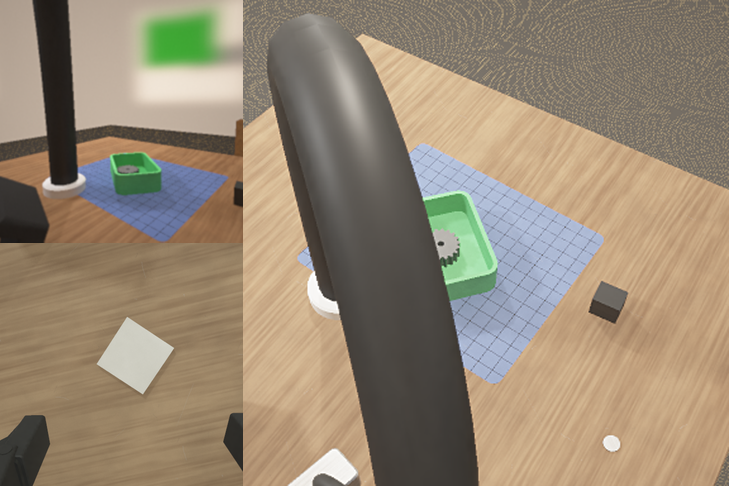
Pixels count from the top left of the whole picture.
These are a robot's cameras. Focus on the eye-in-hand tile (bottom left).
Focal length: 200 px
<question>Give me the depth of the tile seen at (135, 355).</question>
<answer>0.208m</answer>
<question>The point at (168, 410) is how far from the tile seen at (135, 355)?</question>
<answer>0.071m</answer>
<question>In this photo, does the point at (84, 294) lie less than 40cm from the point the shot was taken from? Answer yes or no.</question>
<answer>yes</answer>
